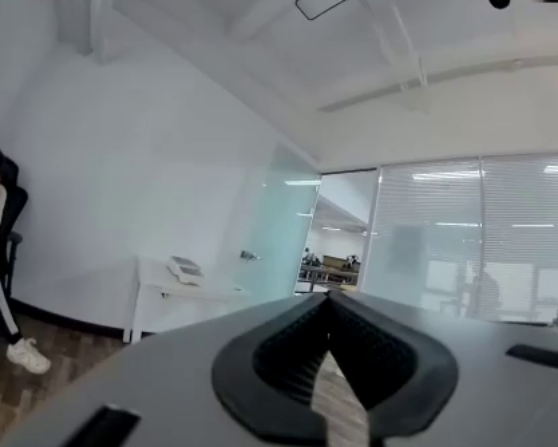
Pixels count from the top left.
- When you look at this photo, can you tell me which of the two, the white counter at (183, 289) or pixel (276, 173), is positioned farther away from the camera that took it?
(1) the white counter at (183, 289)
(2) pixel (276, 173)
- (2)
